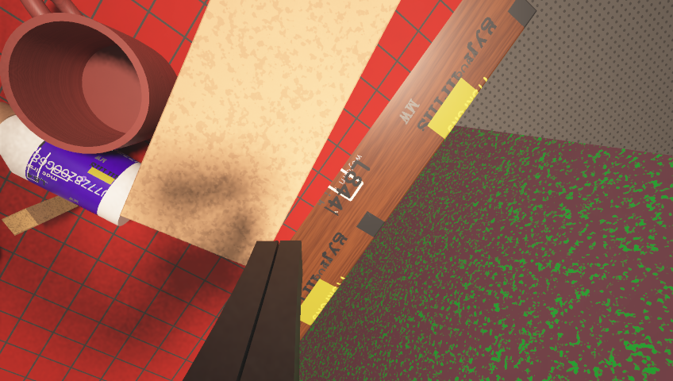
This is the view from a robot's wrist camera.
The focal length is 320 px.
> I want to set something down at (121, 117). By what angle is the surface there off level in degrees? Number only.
0
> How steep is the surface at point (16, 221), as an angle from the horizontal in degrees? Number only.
0
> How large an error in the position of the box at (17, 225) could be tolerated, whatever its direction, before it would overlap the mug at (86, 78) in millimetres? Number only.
56
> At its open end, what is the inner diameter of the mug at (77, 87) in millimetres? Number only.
71
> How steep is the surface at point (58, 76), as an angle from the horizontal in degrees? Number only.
88
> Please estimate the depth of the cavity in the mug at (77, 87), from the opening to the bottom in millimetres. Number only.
62
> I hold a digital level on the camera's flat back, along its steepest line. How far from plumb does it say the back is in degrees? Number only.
73
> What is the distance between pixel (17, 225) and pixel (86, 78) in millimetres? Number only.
115
